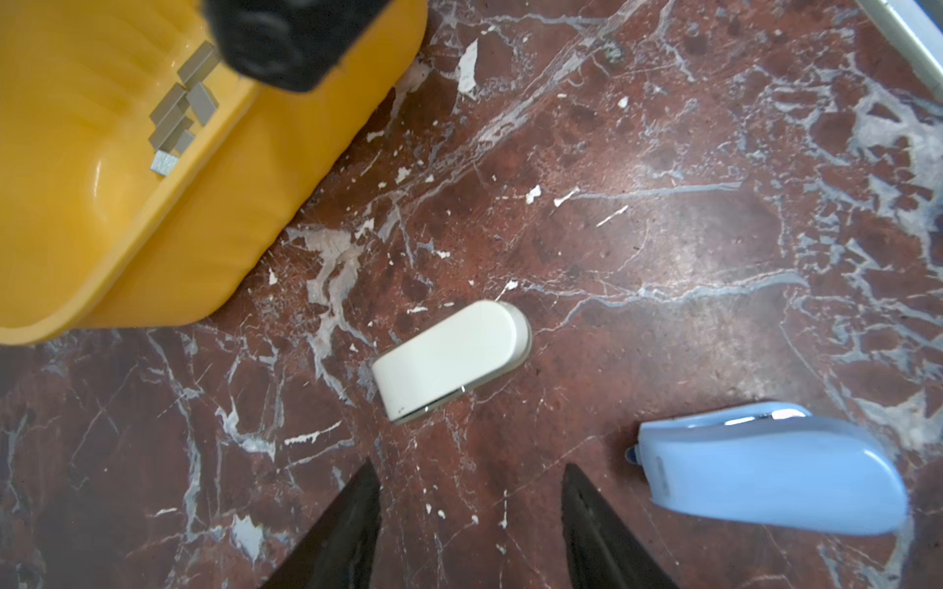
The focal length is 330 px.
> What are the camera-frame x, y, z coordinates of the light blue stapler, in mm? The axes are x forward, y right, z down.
(95, 84, 46)
